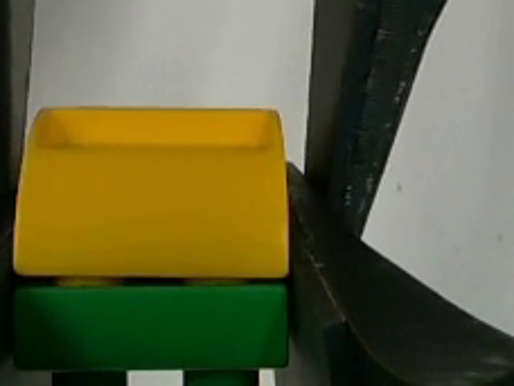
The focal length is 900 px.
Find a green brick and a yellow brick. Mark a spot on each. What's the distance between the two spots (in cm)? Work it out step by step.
Green brick: pixel (118, 326), depth ≈ 10.6 cm
Yellow brick: pixel (163, 195), depth ≈ 11.0 cm
Gap in the image plane ≈ 1.6 cm
Depth gap = 11.0 − 10.6 = 0.4 cm
Total distance = √(gap in the image plane² + depth gap²) = √(1.6² + 0.4²) = 1.6 cm
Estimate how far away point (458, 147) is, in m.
0.424
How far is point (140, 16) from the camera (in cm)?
46.7
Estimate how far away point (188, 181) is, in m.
0.111
